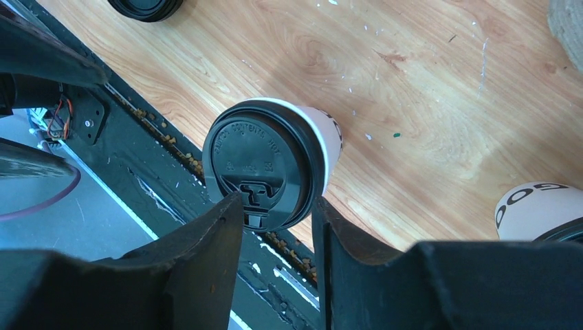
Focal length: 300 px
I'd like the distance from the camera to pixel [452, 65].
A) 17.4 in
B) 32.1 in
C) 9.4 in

C

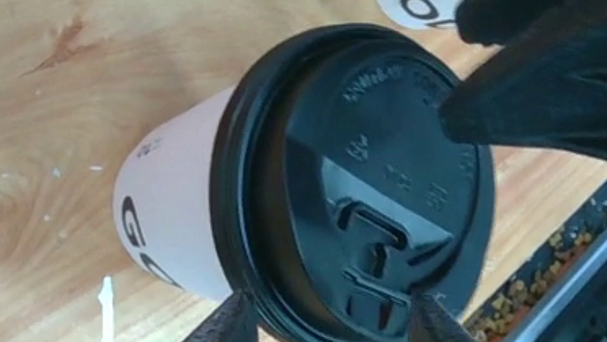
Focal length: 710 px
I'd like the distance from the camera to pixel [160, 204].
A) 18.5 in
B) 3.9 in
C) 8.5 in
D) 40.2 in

C

